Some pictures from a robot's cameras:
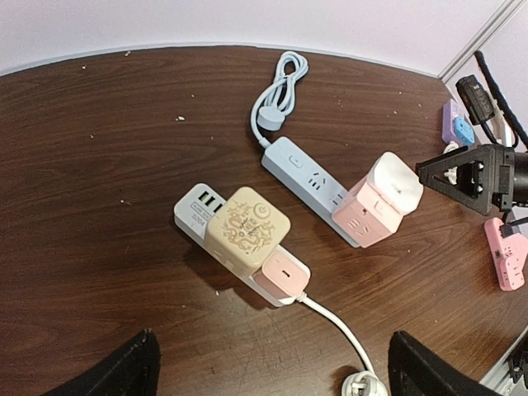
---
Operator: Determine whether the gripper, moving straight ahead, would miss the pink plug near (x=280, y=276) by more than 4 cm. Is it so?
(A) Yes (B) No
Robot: (A) Yes
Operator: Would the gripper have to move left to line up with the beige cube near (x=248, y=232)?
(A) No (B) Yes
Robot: (B) Yes
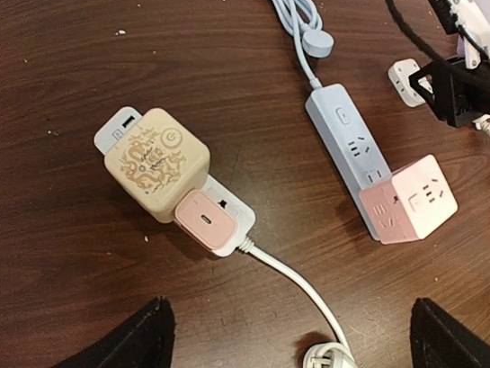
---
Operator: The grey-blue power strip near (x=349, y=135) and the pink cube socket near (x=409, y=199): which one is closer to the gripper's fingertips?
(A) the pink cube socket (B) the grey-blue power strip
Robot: (A) the pink cube socket
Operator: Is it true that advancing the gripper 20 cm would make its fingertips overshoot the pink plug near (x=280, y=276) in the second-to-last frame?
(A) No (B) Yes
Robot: (B) Yes
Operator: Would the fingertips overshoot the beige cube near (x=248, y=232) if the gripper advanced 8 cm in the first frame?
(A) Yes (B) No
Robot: (B) No
